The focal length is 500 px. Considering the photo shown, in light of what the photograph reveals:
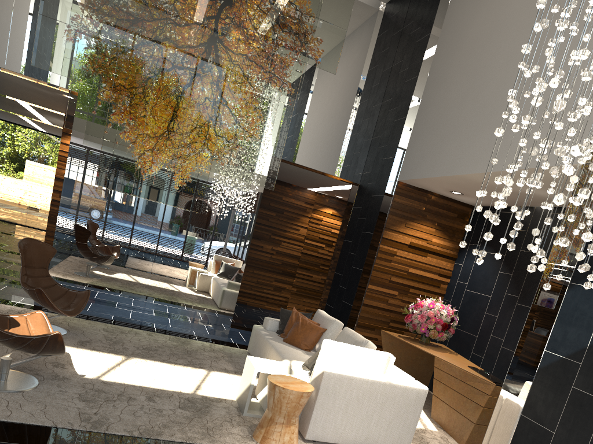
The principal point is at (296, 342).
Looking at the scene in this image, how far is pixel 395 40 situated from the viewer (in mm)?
7799

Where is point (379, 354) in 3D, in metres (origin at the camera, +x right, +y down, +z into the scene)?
(0.75, 0.12, 4.50)

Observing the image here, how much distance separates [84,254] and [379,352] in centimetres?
500

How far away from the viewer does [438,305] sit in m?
6.53

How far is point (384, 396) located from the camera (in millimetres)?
4345

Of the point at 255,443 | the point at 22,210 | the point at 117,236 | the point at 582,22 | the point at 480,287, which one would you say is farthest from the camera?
the point at 22,210

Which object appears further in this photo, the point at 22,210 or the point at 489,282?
the point at 22,210

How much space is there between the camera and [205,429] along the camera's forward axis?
13.1 feet

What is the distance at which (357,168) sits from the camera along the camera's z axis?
8.15m

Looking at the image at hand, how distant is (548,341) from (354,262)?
165 inches

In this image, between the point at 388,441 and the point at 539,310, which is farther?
the point at 388,441

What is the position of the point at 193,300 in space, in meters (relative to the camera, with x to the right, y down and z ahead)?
(-1.64, -0.65, 7.99)

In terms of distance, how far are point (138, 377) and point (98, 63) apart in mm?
4009

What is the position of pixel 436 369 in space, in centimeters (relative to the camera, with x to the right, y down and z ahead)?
(169, 34, 603)

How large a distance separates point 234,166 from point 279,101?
104 centimetres

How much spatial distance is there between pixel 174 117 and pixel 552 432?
5.64 metres

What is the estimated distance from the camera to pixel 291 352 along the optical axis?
18.3ft

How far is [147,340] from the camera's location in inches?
242

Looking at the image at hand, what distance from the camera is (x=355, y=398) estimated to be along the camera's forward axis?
4270mm

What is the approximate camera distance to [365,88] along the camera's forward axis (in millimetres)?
7865

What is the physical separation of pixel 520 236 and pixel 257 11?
4.40 metres

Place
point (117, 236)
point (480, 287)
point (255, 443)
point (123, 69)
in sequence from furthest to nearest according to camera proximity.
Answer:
point (117, 236) > point (480, 287) > point (123, 69) > point (255, 443)

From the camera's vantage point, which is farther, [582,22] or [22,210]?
[22,210]
